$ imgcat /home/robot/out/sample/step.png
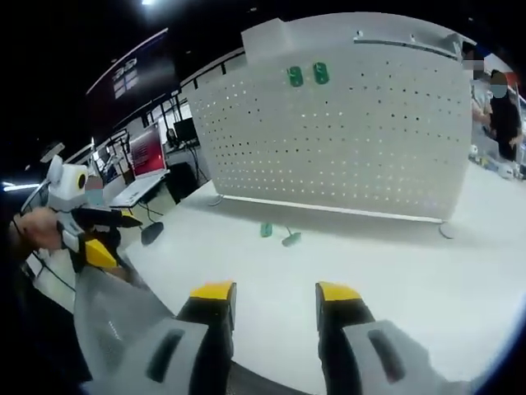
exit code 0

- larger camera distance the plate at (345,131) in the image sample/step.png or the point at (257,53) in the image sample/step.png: point at (257,53) in the image sample/step.png
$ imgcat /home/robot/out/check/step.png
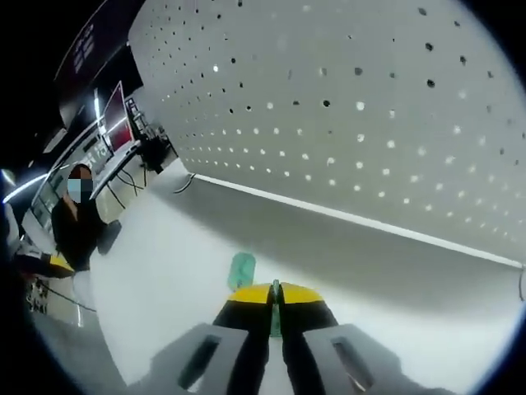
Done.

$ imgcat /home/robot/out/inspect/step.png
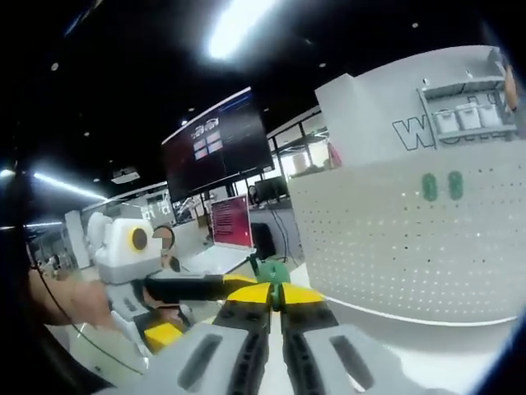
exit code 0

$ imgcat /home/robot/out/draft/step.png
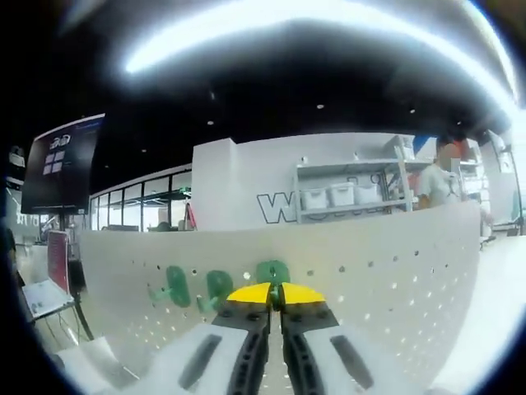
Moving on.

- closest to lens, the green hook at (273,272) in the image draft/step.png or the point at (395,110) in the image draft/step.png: green hook at (273,272) in the image draft/step.png
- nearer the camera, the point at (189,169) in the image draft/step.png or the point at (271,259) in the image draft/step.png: point at (271,259) in the image draft/step.png
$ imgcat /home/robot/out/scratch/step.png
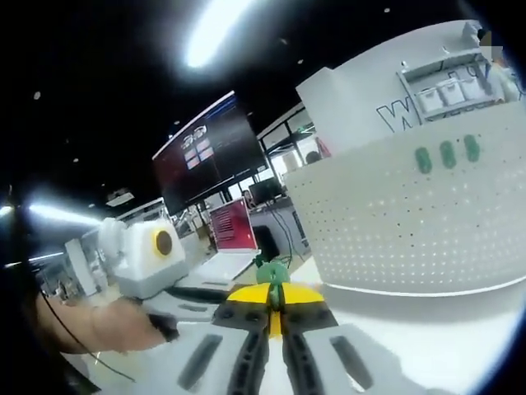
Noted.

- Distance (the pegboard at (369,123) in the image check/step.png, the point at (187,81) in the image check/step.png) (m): 0.205
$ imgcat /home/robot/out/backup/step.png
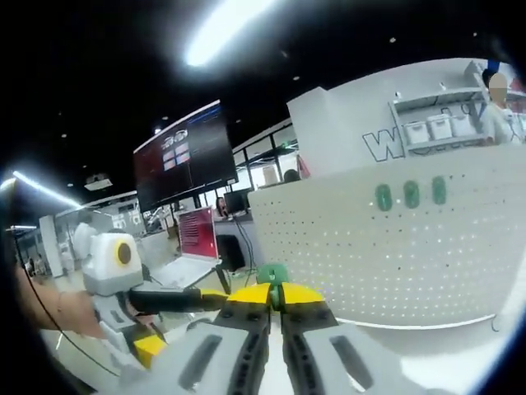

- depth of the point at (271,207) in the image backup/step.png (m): 0.434
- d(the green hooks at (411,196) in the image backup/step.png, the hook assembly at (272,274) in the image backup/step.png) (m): 0.251
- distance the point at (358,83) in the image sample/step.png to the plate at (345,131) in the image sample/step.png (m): 0.101
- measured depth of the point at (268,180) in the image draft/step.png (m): 2.765
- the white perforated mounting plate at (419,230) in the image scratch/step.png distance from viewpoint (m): 0.226
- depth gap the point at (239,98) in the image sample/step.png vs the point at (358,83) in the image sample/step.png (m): 0.137
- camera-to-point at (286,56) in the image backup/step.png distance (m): 1.693
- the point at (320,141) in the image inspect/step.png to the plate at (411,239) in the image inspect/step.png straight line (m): 3.926
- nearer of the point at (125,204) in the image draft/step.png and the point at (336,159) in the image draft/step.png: point at (336,159) in the image draft/step.png
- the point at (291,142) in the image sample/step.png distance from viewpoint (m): 0.368
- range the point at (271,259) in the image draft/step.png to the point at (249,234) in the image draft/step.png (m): 0.027
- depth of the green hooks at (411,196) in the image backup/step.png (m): 0.204
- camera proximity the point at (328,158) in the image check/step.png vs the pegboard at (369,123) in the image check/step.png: pegboard at (369,123) in the image check/step.png
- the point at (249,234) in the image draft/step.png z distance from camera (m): 0.138
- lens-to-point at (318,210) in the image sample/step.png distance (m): 0.421
